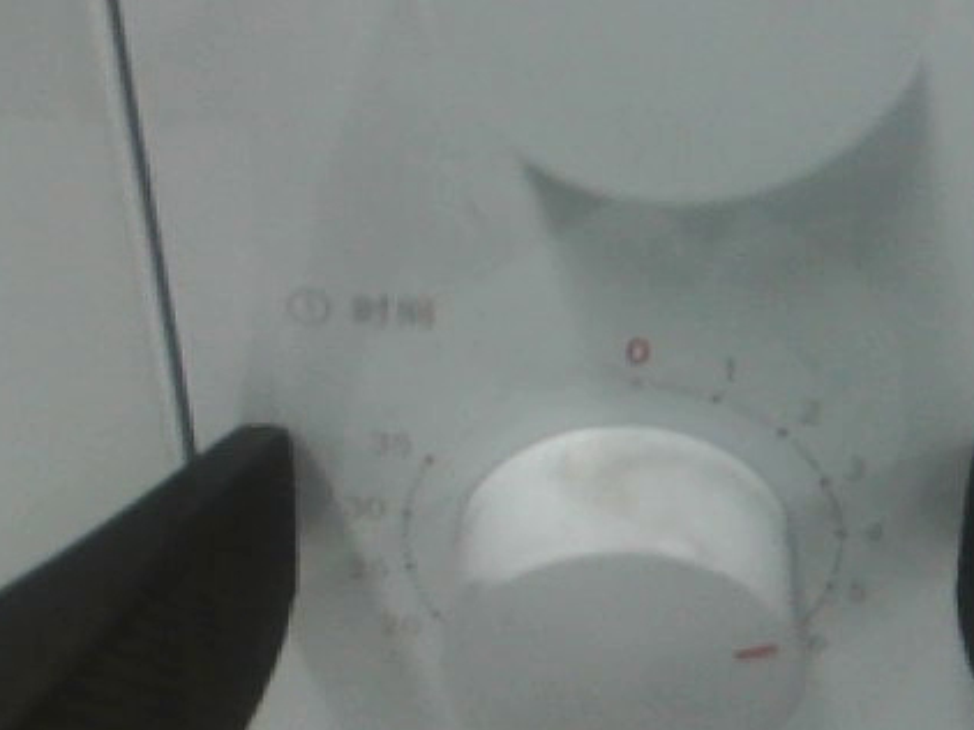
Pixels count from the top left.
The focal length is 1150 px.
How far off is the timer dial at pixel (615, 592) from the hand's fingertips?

It's 0.4 inches.

